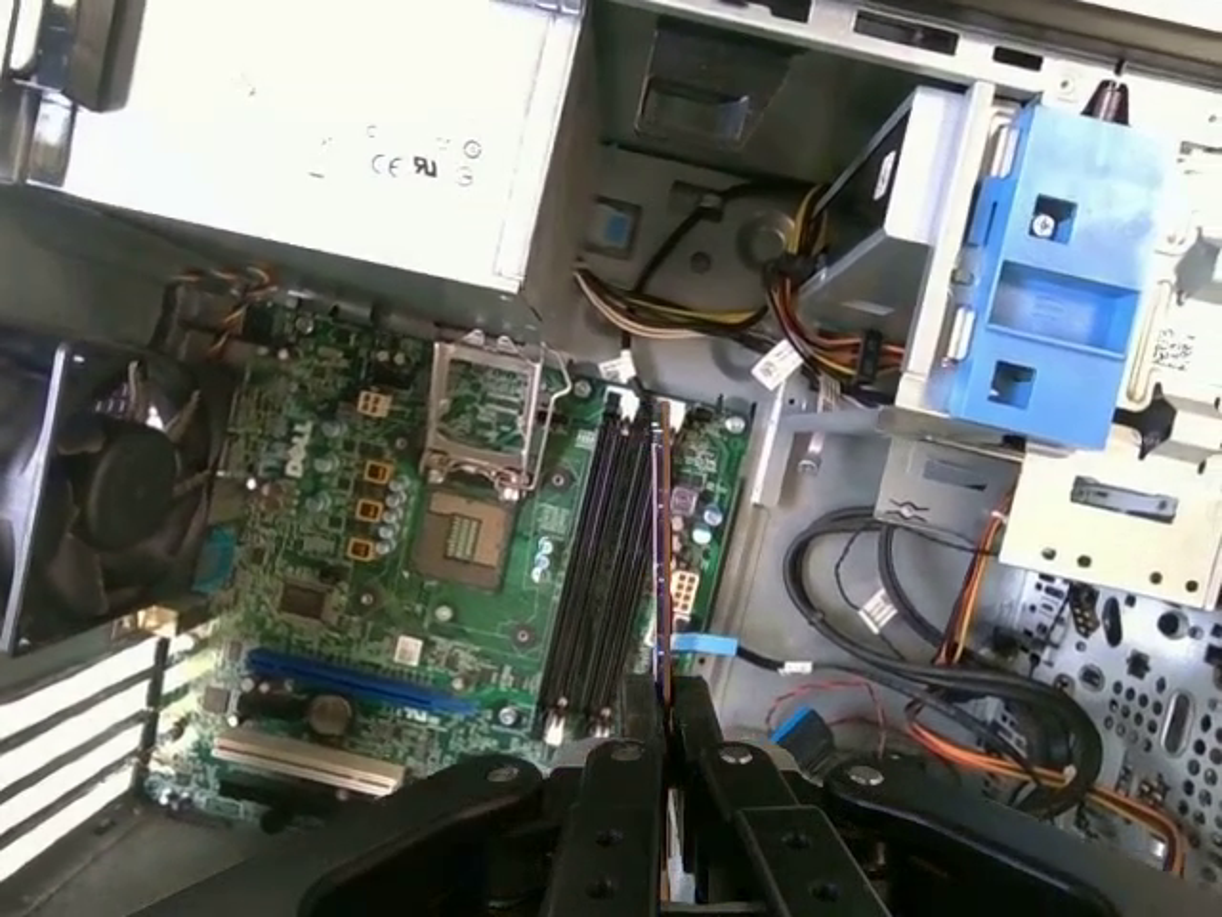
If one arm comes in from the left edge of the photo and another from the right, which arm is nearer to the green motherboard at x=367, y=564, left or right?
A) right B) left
B) left
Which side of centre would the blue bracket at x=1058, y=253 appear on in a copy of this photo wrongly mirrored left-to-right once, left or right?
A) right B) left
B) left
